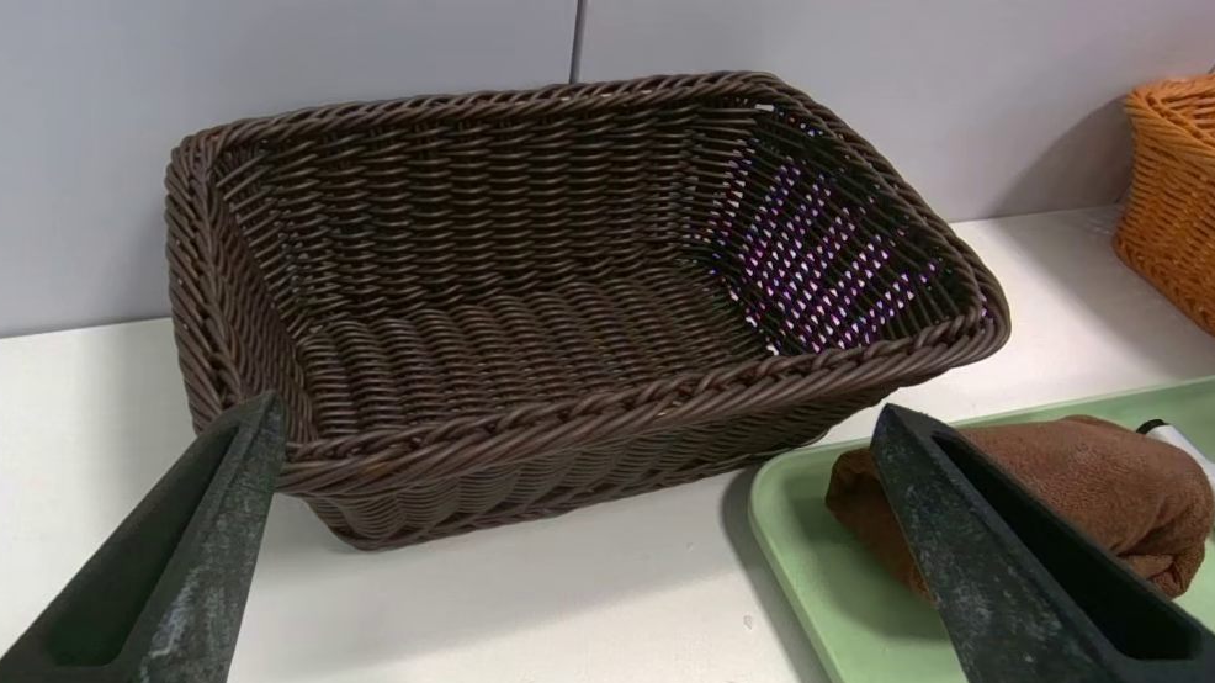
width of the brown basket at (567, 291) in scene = 7.5 inches
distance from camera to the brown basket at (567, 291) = 16.6 inches
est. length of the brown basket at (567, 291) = 11.5 inches
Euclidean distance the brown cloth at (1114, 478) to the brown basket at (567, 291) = 9.9 inches
